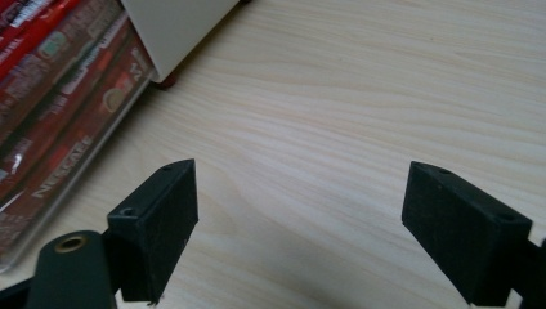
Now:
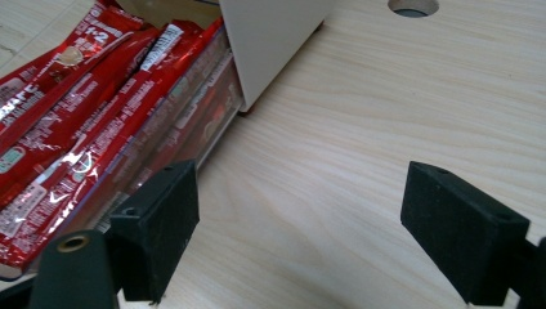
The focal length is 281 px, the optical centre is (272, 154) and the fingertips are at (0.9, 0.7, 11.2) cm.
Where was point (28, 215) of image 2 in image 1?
out of view
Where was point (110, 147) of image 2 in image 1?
out of view
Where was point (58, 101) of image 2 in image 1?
out of view
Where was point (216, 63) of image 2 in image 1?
[109, 23]
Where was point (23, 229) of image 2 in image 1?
out of view
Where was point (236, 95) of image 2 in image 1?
[146, 64]
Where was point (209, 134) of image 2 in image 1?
[113, 104]
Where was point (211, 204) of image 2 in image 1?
[123, 180]
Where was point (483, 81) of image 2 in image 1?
[406, 45]
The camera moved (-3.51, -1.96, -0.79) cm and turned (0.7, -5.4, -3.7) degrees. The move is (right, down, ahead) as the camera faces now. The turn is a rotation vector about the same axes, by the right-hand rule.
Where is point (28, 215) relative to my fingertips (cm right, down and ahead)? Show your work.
In image 1: out of view, so can't triangulate
Estimated depth ≈ 12.3 cm
Right of the camera = (x - centre x) · depth / focal length = (28 - 272) · 12.3 / 281 = -10.7 cm
Down from the camera = (y - centre y) · depth / focal length = (215 - 154) · 12.3 / 281 = 2.7 cm
From the fingertips = (right, down, depth) - fingertips = (-10.7, 2.7, 12.3) - (0.9, 0.7, 11.2) = (-11.6, 2.0, 1.1) cm
Between the fingers? no
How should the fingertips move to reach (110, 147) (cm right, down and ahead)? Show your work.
In image 1: out of view, so can't triangulate
Estimated depth ≈ 12.8 cm
Right of the camera = (x - centre x) · depth / focal length = (110 - 272) · 12.8 / 281 = -7.4 cm
Down from the camera = (y - centre y) · depth / focal length = (147 - 154) · 12.8 / 281 = -0.3 cm
From the fingertips = (right, down, depth) - fingertips = (-7.4, -0.3, 12.8) - (0.9, 0.7, 11.2) = (-8.3, -1.0, 1.6) cm
Between the fingers? no
